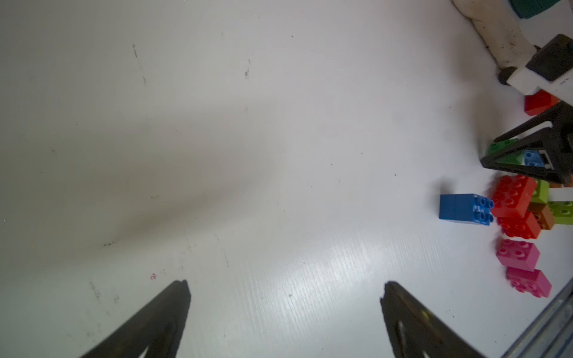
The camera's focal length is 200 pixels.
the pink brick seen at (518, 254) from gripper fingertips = 37cm.
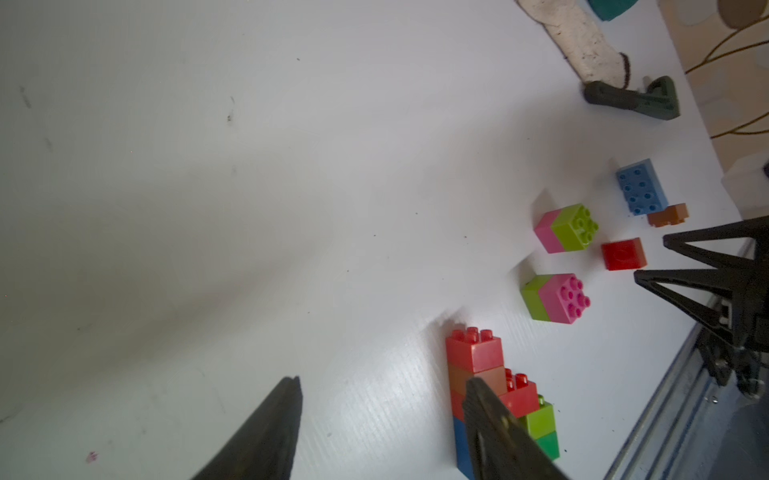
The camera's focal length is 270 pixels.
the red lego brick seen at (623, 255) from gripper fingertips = 36cm.
